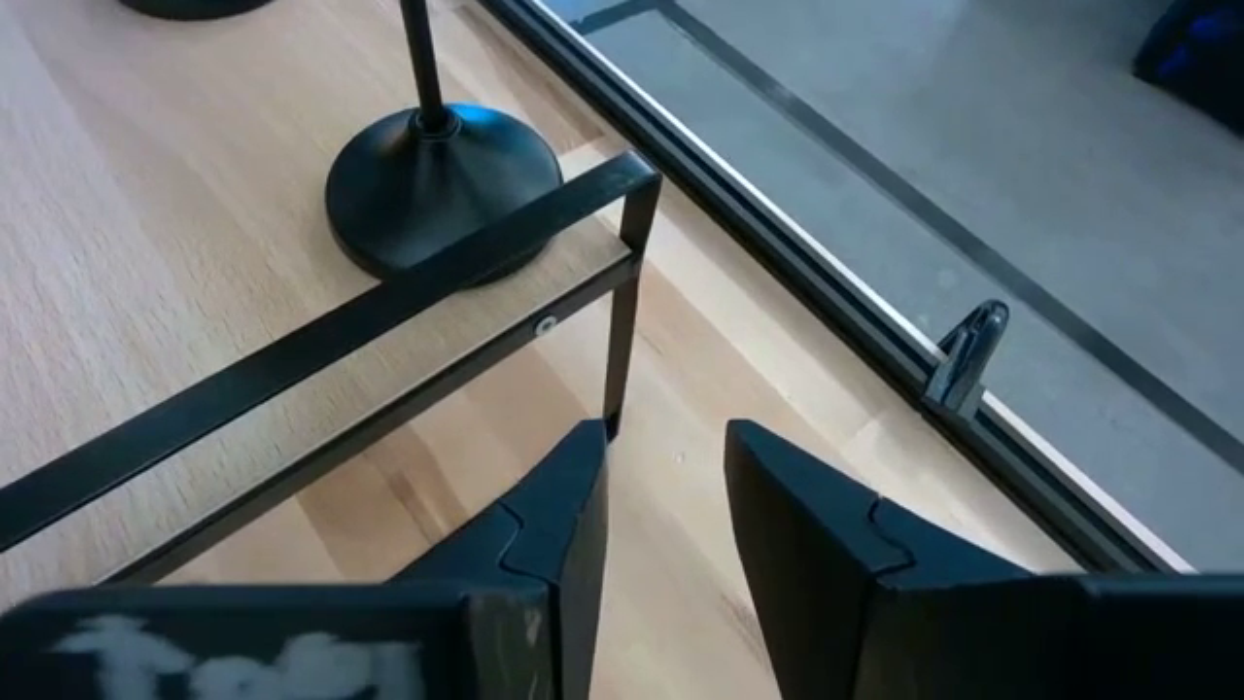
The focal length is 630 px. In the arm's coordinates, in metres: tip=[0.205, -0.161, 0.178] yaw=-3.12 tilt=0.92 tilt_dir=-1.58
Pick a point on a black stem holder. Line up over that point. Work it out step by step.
Black stem holder: pixel (438, 172)
Spot straight below the gripper: (623, 629)
Offset right in the picture ≈ -0.059 m
Offset up in the picture ≈ 0.089 m
Picture right, in the arm's axes = (cos(yaw), sin(yaw)) = (cos(-3.12), sin(-3.12)) = (-1.000, -0.022)
Picture up, in the arm's axes = (-sin(yaw), cos(yaw)) = (0.022, -1.000)
Move = offset right × picture right + offset up × picture up = -0.059 × (-1.000, -0.022) + 0.089 × (0.022, -1.000) = (0.061, -0.088) m
Target = tip + move = (0.205, -0.161) + (0.061, -0.088) = (0.266, -0.249) m
Distance to move = √(0.061² + (-0.088)²) = 0.107 m
Already lined up (within 0.02 m)? 0.107 ≥ 0.02, so no
